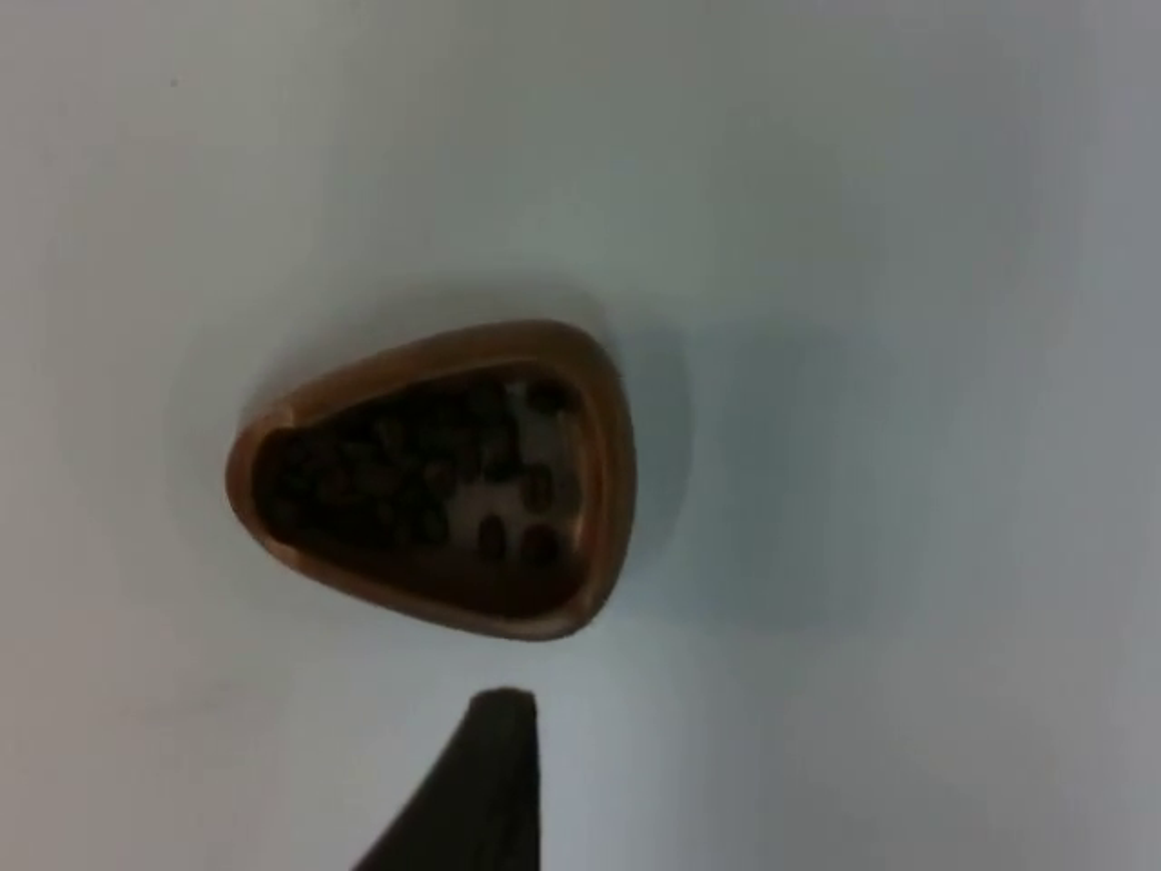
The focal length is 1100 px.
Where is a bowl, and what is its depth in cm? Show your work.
Location: (376, 479)
Edge pixels: (225, 480), (635, 480)
Apparent span = 635 - 225 = 410 px
True span ≈ 9.8 cm
Distance from the camera = focal length * true span / apparent span = 1100 * 9.8 / 410 = 26.3 cm
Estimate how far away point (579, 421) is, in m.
0.267
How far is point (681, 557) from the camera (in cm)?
28.7
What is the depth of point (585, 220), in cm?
27.4
